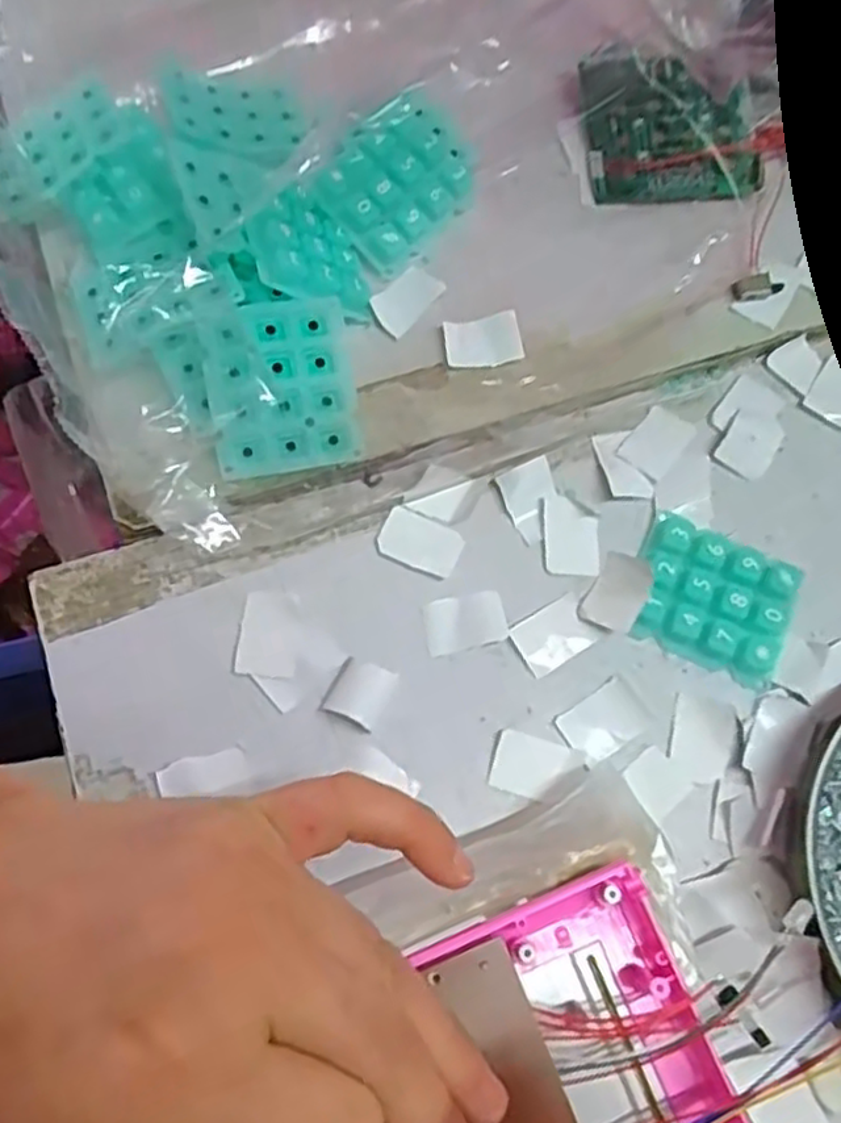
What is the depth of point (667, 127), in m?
0.35
